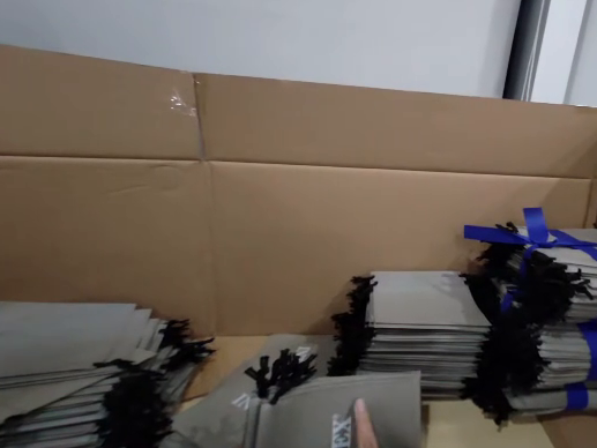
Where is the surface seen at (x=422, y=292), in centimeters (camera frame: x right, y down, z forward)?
(20.8, 16.1, 61.6)

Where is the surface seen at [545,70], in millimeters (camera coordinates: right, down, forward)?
(472, -414, 596)

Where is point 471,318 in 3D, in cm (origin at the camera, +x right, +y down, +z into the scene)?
(25.7, 19.9, 52.1)

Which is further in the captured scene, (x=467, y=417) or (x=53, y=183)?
(x=53, y=183)

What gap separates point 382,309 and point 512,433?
29.6 centimetres

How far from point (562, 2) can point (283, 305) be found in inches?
36.96

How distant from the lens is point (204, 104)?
63.7 centimetres

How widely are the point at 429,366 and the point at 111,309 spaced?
518mm

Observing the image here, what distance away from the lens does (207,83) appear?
62.0cm

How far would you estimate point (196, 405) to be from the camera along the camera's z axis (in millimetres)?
627

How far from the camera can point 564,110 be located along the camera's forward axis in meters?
0.51

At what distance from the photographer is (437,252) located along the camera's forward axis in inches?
26.53

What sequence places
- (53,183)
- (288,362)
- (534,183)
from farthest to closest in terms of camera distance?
(53,183), (534,183), (288,362)

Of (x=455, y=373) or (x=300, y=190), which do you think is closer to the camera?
(x=455, y=373)

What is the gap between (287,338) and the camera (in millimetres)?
783

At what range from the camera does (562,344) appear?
40.8cm

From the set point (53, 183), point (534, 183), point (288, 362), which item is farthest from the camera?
point (53, 183)

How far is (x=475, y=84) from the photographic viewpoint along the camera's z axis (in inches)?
26.41

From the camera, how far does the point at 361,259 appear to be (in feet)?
2.30

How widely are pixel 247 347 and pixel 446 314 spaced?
0.40 meters

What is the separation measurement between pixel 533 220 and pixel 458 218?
0.489ft

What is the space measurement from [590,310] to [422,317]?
9.44 inches

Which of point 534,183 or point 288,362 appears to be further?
point 534,183
